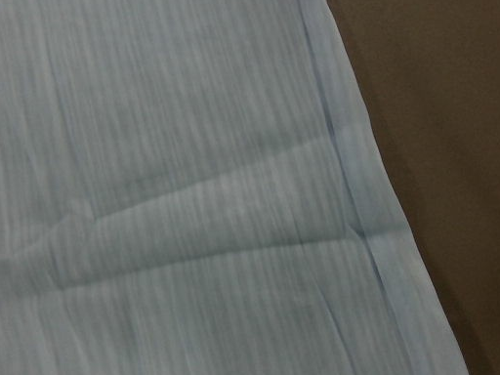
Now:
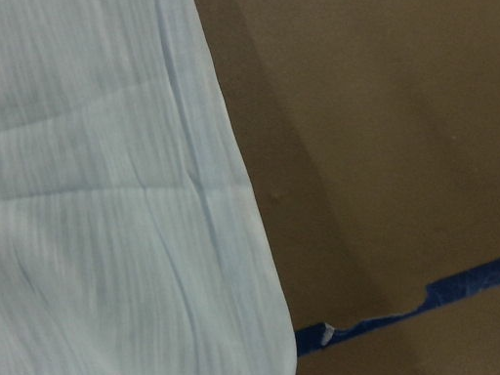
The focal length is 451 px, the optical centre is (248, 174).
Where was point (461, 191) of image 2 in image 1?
out of view
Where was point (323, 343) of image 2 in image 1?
out of view
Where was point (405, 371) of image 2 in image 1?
out of view
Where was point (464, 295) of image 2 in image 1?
out of view
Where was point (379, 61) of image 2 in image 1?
out of view
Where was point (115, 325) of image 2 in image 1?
out of view
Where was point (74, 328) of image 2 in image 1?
out of view
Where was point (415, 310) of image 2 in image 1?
out of view
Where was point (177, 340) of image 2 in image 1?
out of view
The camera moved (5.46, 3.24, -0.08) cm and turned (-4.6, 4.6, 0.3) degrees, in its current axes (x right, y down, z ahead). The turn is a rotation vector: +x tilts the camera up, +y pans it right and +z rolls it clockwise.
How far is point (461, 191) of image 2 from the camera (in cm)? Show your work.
In image 1: out of view, so can't triangulate
Estimated depth ~ 18.3 cm
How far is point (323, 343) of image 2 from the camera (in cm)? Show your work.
In image 1: out of view, so can't triangulate
Estimated depth ~ 18.3 cm
